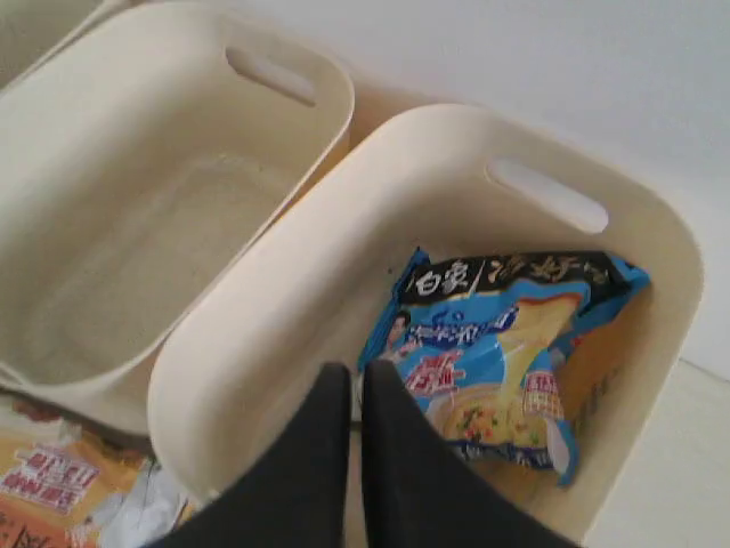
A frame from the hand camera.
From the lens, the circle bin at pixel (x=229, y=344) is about 10.8 in away.
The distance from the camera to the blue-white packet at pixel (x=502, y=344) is 11.4 in.
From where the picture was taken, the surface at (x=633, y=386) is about 10.0 in away.
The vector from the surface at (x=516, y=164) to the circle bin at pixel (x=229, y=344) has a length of 7.5 in.
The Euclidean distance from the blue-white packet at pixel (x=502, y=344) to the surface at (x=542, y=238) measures 3.7 in.
